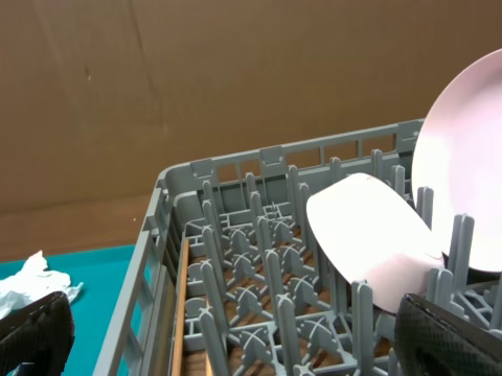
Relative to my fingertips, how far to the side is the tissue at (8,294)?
left: 9.7 inches
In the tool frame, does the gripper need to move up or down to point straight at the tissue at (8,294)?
down
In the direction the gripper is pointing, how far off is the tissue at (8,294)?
8.3 inches
